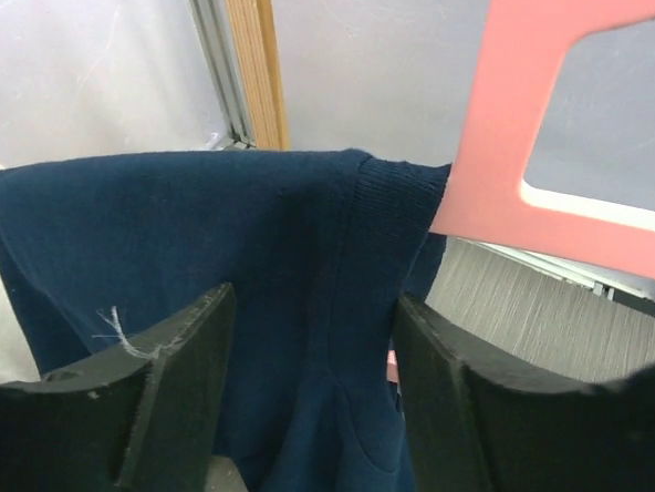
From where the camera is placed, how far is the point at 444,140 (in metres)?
0.601

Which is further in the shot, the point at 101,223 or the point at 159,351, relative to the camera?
the point at 101,223

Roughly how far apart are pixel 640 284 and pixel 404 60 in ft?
1.467

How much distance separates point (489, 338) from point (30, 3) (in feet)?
2.096

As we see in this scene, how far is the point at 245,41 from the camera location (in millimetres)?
410

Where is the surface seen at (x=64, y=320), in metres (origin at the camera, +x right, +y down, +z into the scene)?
(-0.120, 0.034, 0.193)

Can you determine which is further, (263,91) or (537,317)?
(537,317)

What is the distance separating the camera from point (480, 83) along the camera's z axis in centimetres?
8.8

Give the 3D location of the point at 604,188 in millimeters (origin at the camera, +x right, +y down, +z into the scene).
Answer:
(336, -69, 528)

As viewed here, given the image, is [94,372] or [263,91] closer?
[94,372]

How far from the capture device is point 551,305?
56.3 centimetres

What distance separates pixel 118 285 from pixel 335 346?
3.52 inches

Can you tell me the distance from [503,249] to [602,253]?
544 millimetres

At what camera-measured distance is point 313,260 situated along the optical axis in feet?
0.437

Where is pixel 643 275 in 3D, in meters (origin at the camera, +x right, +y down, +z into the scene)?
(0.076, 0.007, 0.105)

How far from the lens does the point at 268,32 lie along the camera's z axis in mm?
390

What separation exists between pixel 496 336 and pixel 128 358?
1.744ft

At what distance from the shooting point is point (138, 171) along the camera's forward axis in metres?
0.142

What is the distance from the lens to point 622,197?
0.525 metres

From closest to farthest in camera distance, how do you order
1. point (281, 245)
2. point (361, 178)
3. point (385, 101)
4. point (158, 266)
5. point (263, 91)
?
point (361, 178) → point (281, 245) → point (158, 266) → point (263, 91) → point (385, 101)

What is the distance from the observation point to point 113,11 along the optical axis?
1.713 feet

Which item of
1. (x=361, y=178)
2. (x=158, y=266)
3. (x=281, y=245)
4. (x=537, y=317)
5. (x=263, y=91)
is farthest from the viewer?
(x=537, y=317)

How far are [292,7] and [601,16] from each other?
1.880 feet
